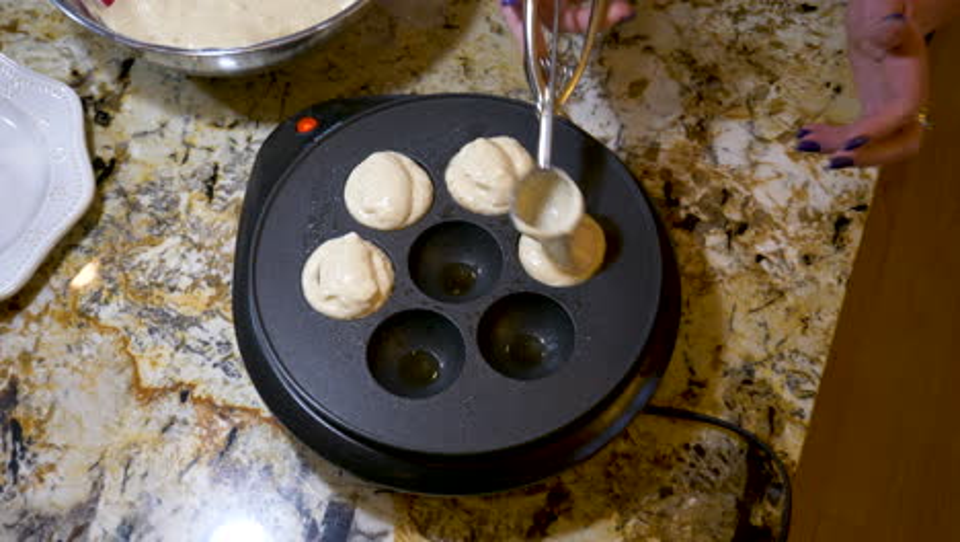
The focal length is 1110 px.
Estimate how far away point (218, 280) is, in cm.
70.3
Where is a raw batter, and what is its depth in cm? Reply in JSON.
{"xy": [347, 278], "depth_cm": 58.5}
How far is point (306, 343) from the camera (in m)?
0.590
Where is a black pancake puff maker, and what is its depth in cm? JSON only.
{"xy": [448, 304], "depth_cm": 59.7}
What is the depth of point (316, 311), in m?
0.598
